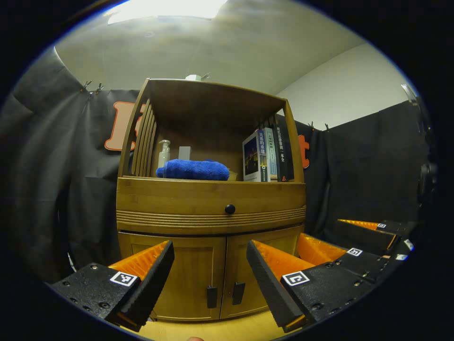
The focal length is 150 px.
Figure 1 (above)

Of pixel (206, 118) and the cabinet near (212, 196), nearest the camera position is the cabinet near (212, 196).
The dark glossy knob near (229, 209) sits 335 mm from the camera.
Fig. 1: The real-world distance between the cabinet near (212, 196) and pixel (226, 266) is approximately 229 mm.
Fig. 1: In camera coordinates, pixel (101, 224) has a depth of 455 mm.
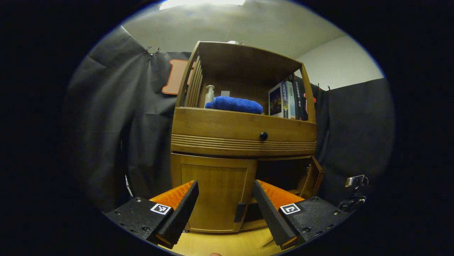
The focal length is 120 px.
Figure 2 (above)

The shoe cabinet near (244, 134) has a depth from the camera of 314 mm.
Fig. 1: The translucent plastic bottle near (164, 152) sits 562 mm from the camera.
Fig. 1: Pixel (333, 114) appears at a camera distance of 989 mm.
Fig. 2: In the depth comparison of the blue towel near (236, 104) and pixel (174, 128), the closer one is pixel (174, 128).
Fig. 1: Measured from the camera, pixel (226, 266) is 334 mm away.
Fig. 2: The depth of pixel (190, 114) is 305 mm.
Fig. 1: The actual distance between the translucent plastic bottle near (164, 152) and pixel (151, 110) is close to 248 mm.
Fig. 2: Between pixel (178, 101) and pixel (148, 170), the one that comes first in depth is pixel (178, 101).
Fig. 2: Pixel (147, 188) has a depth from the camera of 499 mm.
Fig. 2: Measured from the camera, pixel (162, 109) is 603 mm away.
